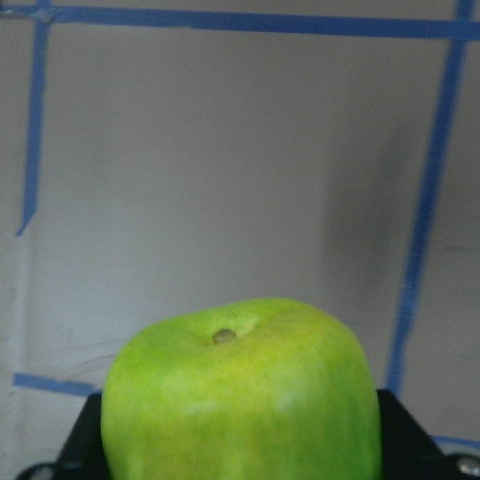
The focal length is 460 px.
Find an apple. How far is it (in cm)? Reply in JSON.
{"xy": [248, 389], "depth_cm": 12.5}
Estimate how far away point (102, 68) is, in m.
0.278
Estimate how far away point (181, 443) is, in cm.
12.2
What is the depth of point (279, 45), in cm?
26.0
